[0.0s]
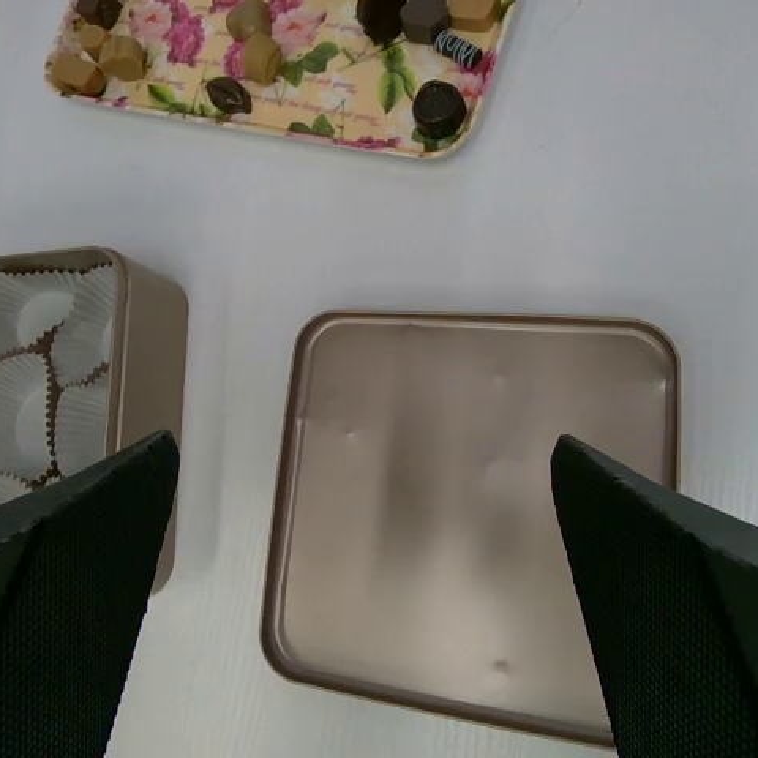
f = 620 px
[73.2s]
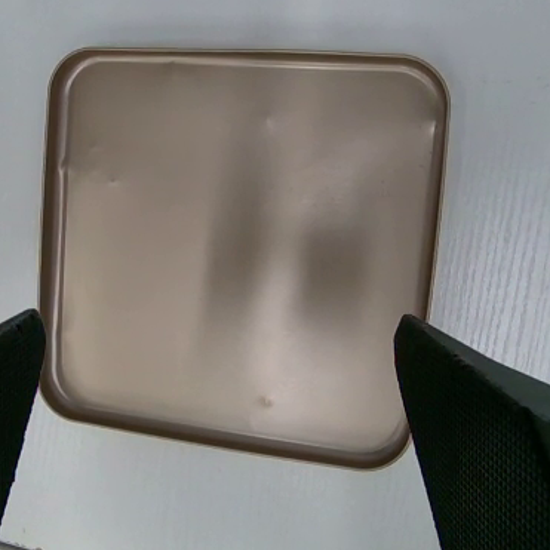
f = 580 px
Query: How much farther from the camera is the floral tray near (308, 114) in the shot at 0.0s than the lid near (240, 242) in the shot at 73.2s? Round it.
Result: 8 centimeters
